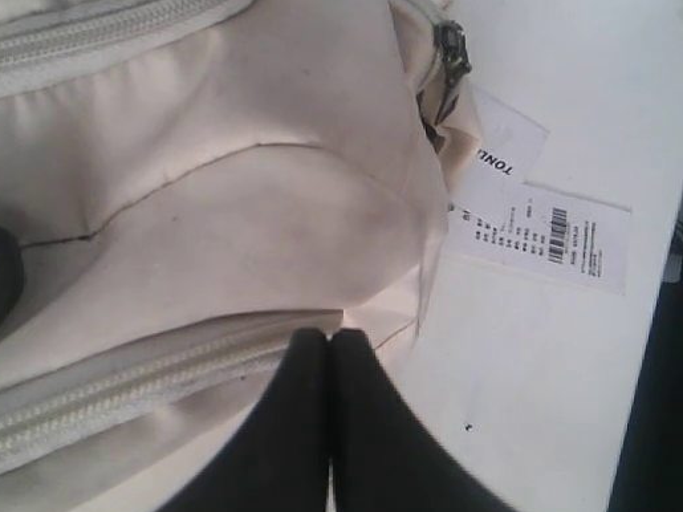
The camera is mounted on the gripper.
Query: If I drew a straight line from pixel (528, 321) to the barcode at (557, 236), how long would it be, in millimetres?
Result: 49 millimetres
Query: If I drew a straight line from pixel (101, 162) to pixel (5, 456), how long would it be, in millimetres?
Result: 62 millimetres
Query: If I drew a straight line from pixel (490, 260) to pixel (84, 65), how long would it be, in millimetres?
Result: 252 millimetres
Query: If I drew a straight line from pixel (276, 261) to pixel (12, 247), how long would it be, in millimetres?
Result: 55 millimetres
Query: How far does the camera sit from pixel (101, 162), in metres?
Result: 0.143 metres
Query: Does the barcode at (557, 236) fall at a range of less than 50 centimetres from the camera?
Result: Yes
